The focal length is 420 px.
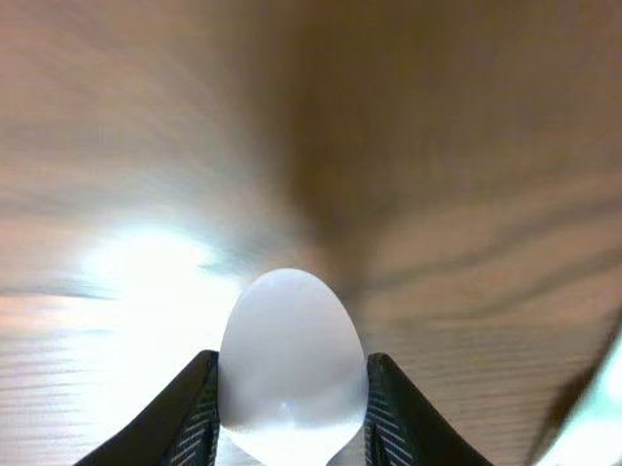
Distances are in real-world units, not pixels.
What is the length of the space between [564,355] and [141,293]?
15.2 cm

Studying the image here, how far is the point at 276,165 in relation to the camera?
0.418 feet

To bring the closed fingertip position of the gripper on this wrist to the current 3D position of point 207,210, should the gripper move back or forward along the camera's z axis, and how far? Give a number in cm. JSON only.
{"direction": "forward", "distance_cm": 3.6}

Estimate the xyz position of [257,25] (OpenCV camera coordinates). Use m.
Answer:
(-0.015, -0.057, 0.114)

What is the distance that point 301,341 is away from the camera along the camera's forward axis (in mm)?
89

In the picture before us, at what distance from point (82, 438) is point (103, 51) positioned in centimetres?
14.1

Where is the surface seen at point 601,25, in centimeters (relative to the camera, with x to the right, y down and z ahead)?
(8.1, -5.8, 11.9)

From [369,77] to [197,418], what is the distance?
0.321 ft

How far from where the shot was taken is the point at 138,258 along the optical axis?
0.135 metres

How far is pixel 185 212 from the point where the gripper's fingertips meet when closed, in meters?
0.064

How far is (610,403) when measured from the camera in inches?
6.36

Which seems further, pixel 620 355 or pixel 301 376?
pixel 620 355

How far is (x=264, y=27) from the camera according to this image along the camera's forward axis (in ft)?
0.375

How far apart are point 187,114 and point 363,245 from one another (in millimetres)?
68

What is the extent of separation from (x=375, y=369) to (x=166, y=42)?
100mm

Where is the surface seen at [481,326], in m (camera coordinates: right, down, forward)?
(0.060, 0.033, 0.151)

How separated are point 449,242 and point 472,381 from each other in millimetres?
57

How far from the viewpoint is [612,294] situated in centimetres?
14.9

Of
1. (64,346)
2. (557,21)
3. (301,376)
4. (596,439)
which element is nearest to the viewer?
(301,376)

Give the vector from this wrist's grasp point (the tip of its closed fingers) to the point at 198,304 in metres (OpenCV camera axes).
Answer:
(-0.033, -0.010, 0.047)

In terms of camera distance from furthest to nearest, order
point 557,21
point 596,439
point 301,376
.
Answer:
point 596,439 → point 557,21 → point 301,376

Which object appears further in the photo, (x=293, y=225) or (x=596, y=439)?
(x=596, y=439)

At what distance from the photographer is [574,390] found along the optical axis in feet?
0.532

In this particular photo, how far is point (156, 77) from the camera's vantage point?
0.117 m

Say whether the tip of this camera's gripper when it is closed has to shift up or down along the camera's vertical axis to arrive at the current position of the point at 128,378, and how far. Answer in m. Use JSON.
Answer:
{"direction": "down", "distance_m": 0.019}

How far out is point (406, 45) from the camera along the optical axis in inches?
4.65

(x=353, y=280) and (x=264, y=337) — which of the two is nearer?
(x=264, y=337)
